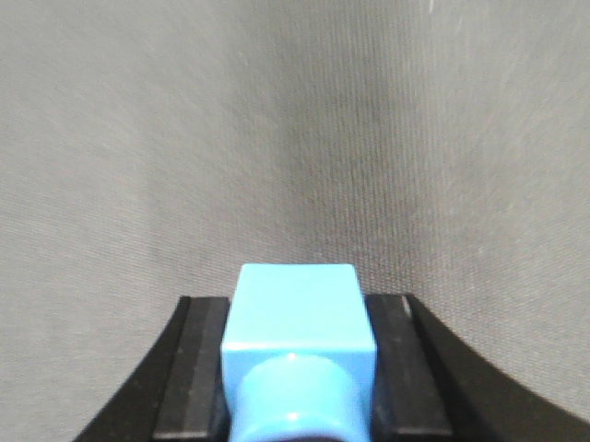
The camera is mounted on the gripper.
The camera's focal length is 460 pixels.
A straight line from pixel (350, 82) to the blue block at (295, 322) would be 6.2 inches long.
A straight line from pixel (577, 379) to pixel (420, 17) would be 7.2 inches long.
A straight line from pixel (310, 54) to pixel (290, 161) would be 2.1 inches long.
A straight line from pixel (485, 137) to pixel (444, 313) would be 3.3 inches long.
